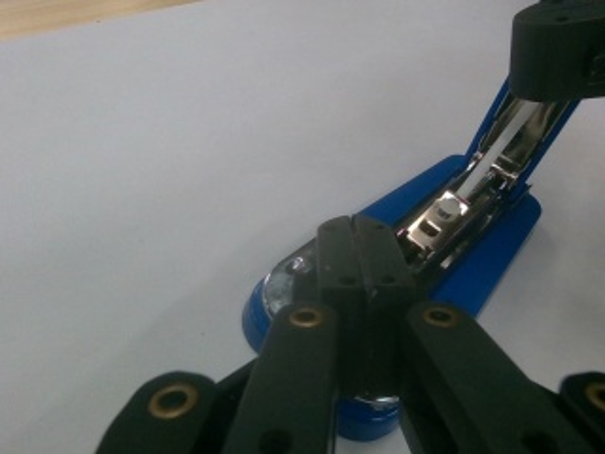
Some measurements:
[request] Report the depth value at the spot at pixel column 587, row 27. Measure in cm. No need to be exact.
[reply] 10 cm.
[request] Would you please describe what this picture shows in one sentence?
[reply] A dark robotic gripper with its fingers closed is positioned over an open blue and metal stapler on a white surface.
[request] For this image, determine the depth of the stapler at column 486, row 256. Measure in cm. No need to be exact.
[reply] 15 cm.
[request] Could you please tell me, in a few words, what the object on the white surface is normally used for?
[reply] Fastening papers together
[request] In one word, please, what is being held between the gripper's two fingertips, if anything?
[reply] Nothing
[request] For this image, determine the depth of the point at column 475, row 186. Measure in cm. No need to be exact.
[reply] 15 cm.
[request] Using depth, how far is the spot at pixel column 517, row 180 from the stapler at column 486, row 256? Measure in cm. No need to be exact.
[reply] 3 cm.
